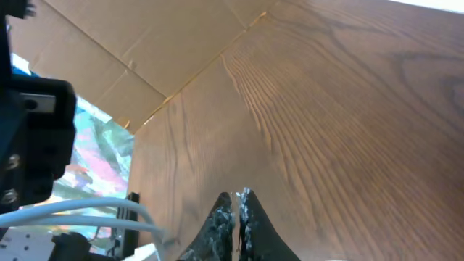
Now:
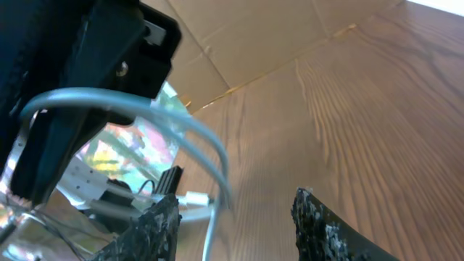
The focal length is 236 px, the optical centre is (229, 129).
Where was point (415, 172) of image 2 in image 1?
[341, 137]
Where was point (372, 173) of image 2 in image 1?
[309, 147]
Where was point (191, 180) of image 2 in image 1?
[150, 202]
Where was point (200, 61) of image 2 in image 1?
[126, 77]
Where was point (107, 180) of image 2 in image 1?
[53, 238]
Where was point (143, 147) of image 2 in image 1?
[91, 182]
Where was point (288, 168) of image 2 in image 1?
[239, 163]
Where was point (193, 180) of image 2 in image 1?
[153, 201]
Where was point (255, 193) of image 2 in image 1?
[215, 197]
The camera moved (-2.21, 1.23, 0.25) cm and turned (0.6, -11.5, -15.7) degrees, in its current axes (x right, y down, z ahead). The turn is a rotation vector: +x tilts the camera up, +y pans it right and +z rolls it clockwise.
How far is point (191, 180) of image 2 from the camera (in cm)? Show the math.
In image 1: (150, 202)
Lens distortion: small
Corrected for the turn = (150, 202) rotated by (-0.6, 11.5, 15.7) degrees = (183, 184)
Shift in x = 183 - 191 = -8 px, too small to triangulate
Depth ≈ 61.7 cm
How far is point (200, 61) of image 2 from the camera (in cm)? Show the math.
In image 1: (126, 77)
Lens distortion: small
Corrected for the turn = (126, 77) rotated by (-0.6, 11.5, 15.7) degrees = (194, 64)
Shift in x = 194 - 200 = -6 px, too small to triangulate
Depth ≈ 87.1 cm
